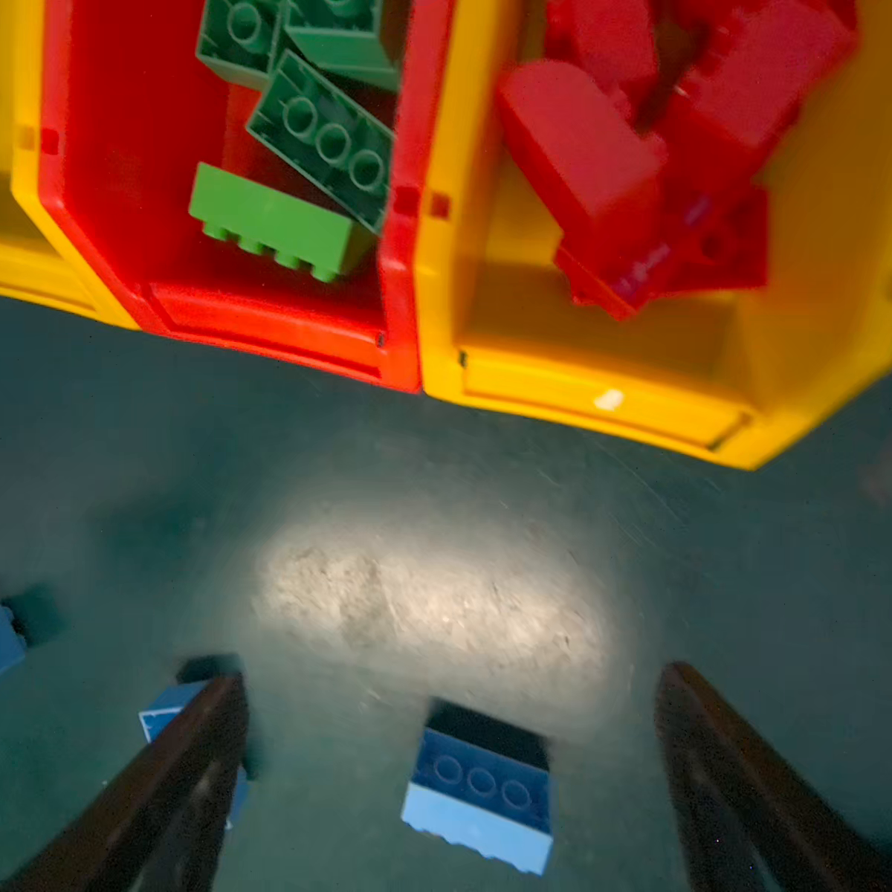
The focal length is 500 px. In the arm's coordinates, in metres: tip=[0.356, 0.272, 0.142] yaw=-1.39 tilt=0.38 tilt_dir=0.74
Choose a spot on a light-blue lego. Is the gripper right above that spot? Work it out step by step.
Light-blue lego: pixel (480, 800)
Going straight down, the gripper lands at: (483, 492)
Offset right in the picture ≈ 0.002 m
Offset up in the picture ≈ -0.123 m
Picture right, in the arm's axes = (cos(yaw), sin(yaw)) = (cos(-1.39), sin(-1.39)) = (0.180, -0.984)
Picture up, in the arm's axes = (-sin(yaw), cos(yaw)) = (0.984, 0.180)
Move = offset right × picture right + offset up × picture up = 0.002 × (0.180, -0.984) + (-0.123) × (0.984, 0.180) = (-0.121, -0.024) m
Goal = tip + move = (0.356, 0.272) + (-0.121, -0.024) = (0.235, 0.248) m
Distance to move = √((-0.121)² + (-0.024)²) = 0.123 m
Lined up (within 0.02 m)? 0.123 ≥ 0.02, so no
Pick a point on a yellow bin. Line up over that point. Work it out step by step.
Yellow bin: pixel (703, 406)
Going straight down, the gripper lands at: (483, 492)
Offset right in the picture ≈ 0.073 m
Offset up in the picture ≈ 0.043 m
Picture right, in the arm's axes = (cos(yaw), sin(yaw)) = (cos(-1.39), sin(-1.39)) = (0.180, -0.984)
Picture up, in the arm's axes = (-sin(yaw), cos(yaw)) = (0.984, 0.180)
Move = offset right × picture right + offset up × picture up = 0.073 × (0.180, -0.984) + 0.043 × (0.984, 0.180) = (0.055, -0.064) m
Goal = tip + move = (0.356, 0.272) + (0.055, -0.064) = (0.411, 0.208) m
Distance to move = √(0.055² + (-0.064)²) = 0.084 m
Already lined up (within 0.02 m)? 0.084 ≥ 0.02, so no
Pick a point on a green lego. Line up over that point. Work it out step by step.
Green lego: pixel (242, 209)
Going straight down, the gripper lands at: (483, 492)
Offset right in the picture ≈ -0.083 m
Offset up in the picture ≈ 0.106 m
Picture right, in the arm's axes = (cos(yaw), sin(yaw)) = (cos(-1.39), sin(-1.39)) = (0.180, -0.984)
Picture up, in the arm's axes = (-sin(yaw), cos(yaw)) = (0.984, 0.180)
Move = offset right × picture right + offset up × picture up = -0.083 × (0.180, -0.984) + 0.106 × (0.984, 0.180) = (0.089, 0.101) m
Goal = tip + move = (0.356, 0.272) + (0.089, 0.101) = (0.445, 0.373) m
Distance to move = √(0.089² + 0.101²) = 0.135 m
Already lined up (within 0.02 m)? 0.135 ≥ 0.02, so no
